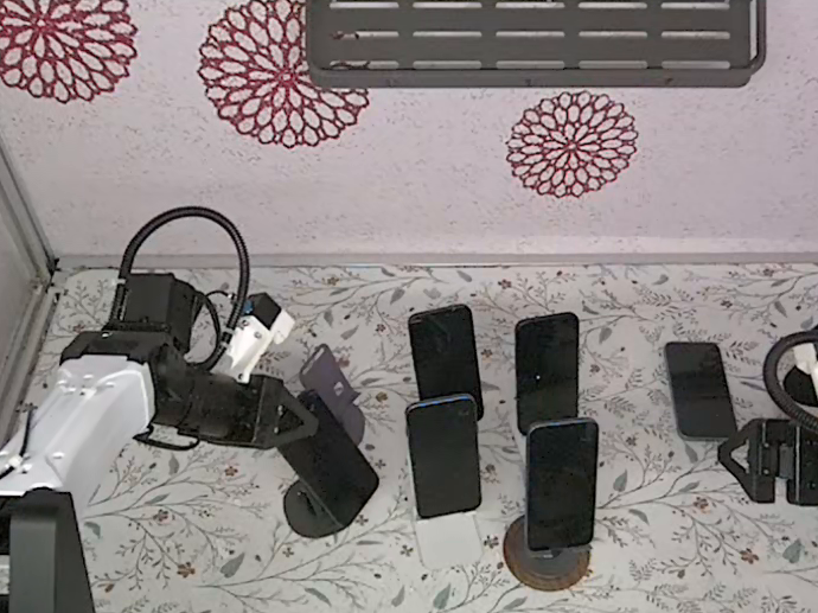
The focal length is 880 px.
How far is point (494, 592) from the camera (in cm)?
93.1
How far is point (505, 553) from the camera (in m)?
0.96
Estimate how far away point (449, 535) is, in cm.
96.6
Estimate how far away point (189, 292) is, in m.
0.80
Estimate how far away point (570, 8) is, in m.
0.96
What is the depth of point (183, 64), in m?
1.05
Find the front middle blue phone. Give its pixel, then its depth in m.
(443, 433), 0.880 m
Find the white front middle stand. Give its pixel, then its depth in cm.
(451, 542), 95.8 cm
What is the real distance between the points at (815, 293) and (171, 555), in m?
0.90
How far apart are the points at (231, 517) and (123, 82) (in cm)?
53.6
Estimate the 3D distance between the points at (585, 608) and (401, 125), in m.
0.62
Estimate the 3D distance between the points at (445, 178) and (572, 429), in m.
0.47
